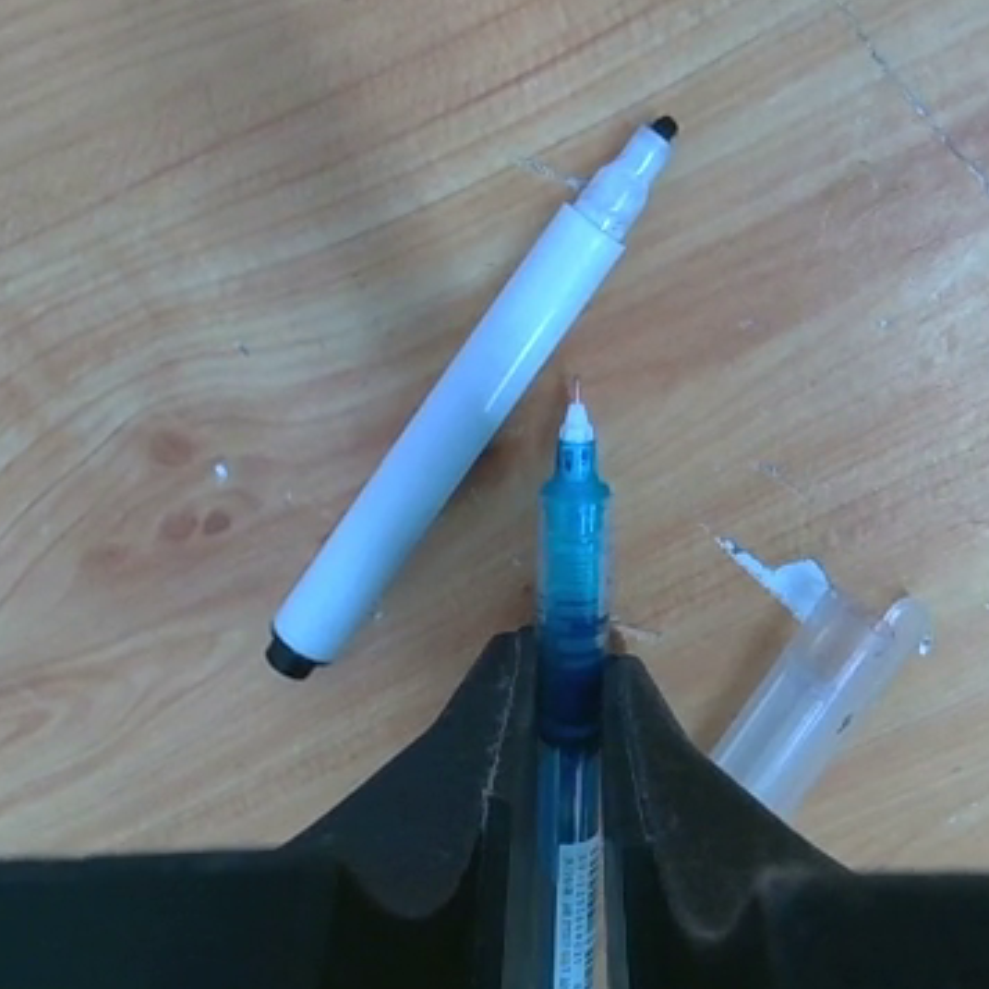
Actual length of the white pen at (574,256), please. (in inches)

approx. 3.3 in

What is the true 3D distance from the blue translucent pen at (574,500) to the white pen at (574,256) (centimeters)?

approx. 2.9 cm

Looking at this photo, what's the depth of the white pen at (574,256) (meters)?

approx. 0.128 m

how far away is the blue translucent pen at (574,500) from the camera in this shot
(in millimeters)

approx. 134 mm

